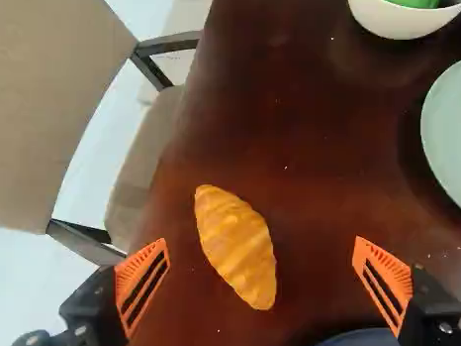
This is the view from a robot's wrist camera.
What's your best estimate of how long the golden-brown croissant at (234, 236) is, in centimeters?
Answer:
Maybe 12.1 centimeters.
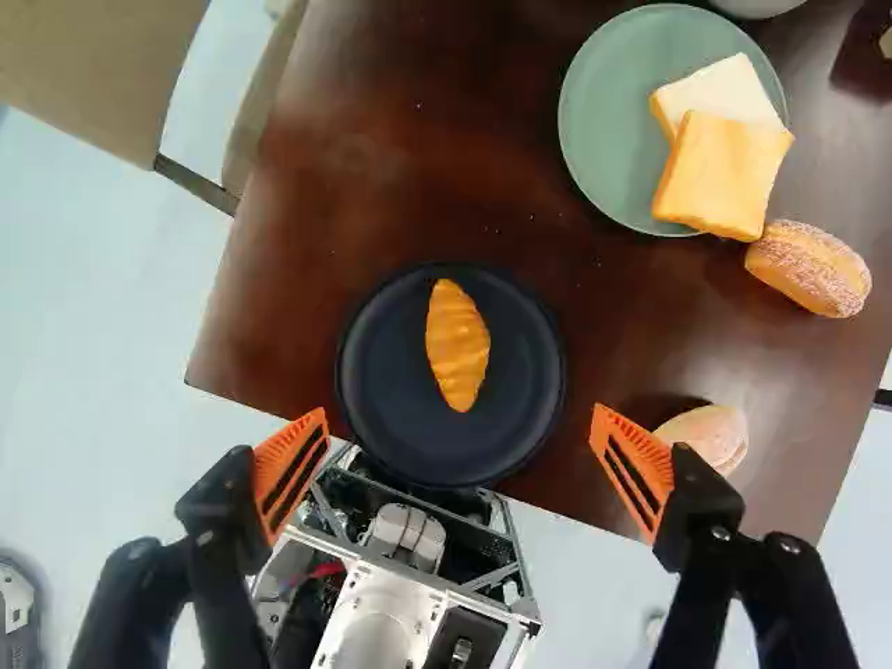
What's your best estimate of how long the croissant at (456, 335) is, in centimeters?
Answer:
Maybe 12.9 centimeters.
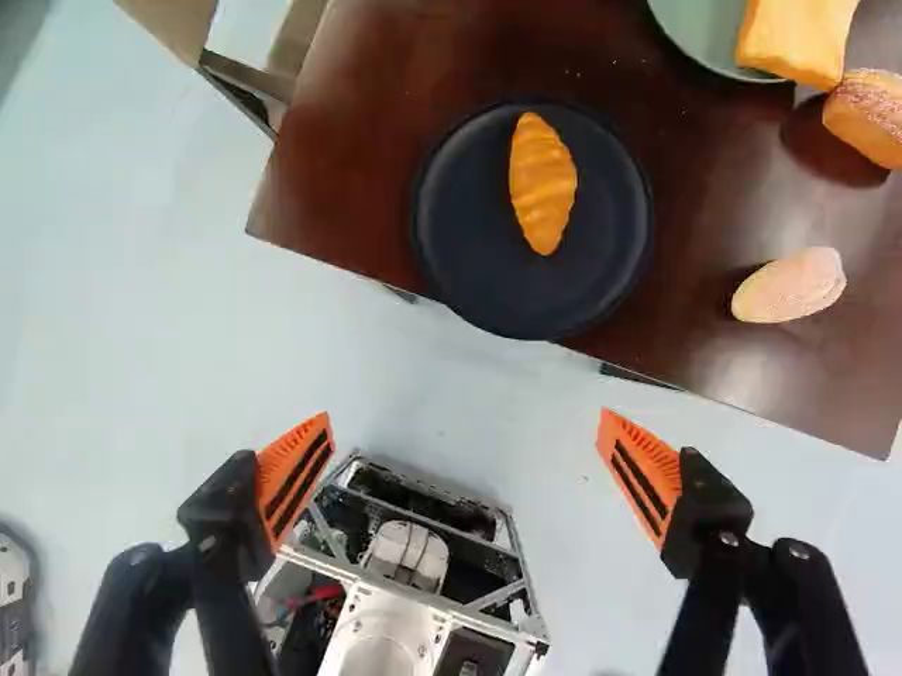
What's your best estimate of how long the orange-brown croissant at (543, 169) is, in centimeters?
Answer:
Maybe 12.7 centimeters.
